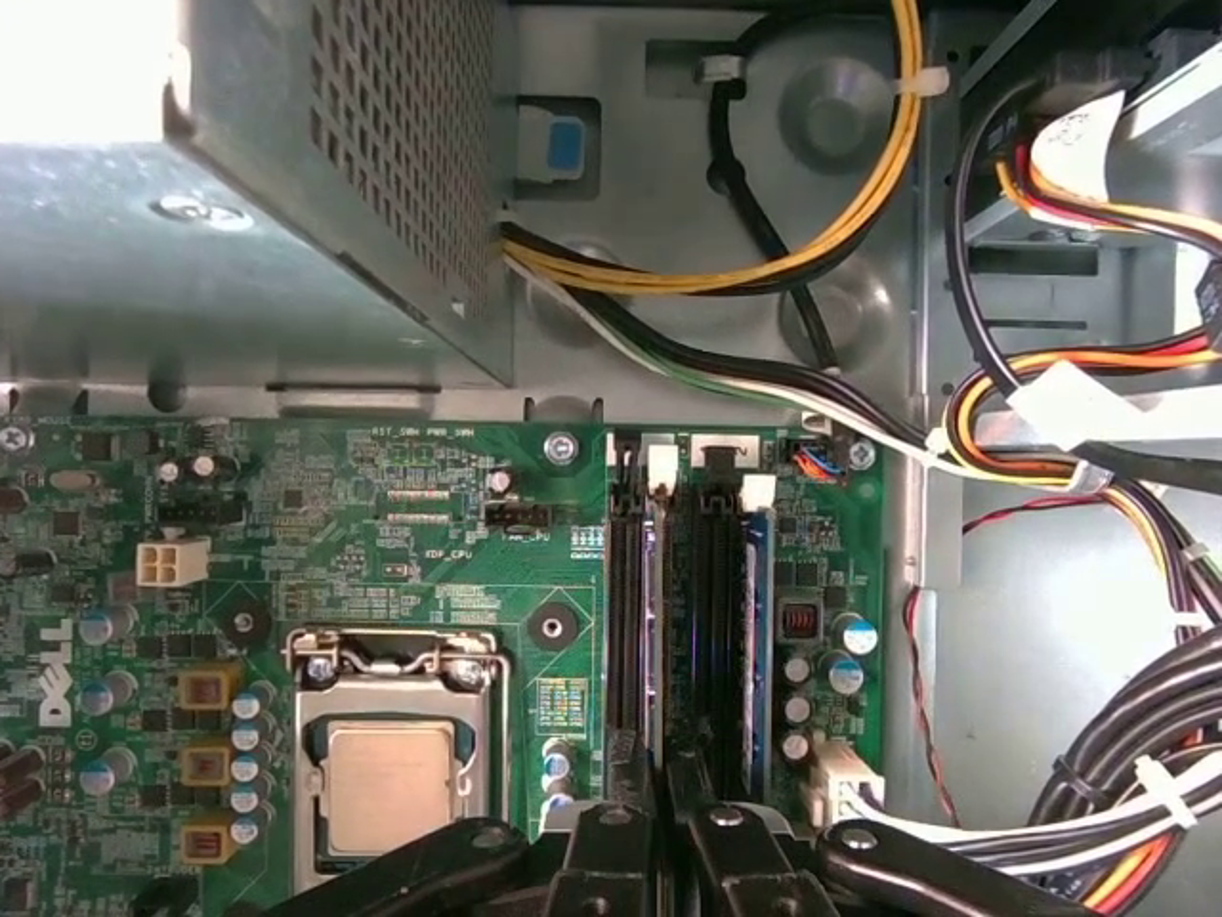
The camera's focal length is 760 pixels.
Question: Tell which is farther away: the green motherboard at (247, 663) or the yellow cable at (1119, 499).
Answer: It's the green motherboard.

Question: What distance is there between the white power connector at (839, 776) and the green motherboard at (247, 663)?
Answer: Straight line: 14.0 cm.

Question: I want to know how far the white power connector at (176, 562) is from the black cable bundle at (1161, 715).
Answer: It comes to 20.3 cm.

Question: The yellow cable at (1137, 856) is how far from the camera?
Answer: It's 13.3 cm away.

